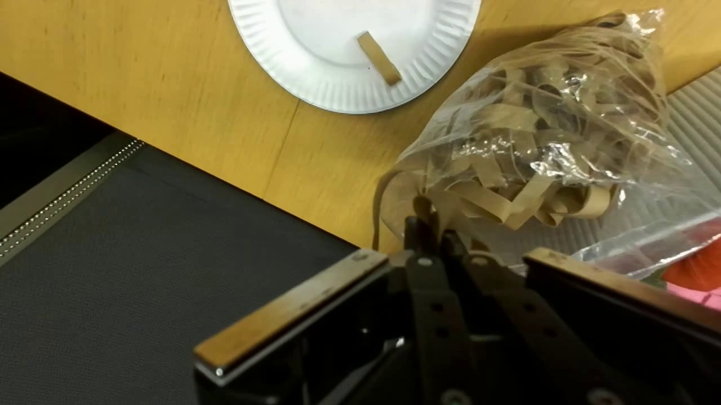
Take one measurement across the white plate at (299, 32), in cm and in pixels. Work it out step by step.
True span ~ 19.9 cm
Edges: (254, 56), (458, 56)
Apparent span = 458 - 254 = 204 px
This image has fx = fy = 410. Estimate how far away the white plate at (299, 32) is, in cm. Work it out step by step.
Distance from the camera = focal length * true span / apparent span = 410 * 19.9 / 204 = 40.0 cm
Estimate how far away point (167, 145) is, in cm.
53.3
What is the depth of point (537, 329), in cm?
8.6
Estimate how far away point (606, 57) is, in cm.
26.2
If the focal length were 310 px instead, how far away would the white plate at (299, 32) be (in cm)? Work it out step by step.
Distance from the camera = focal length * true span / apparent span = 310 * 19.9 / 204 = 30.2 cm
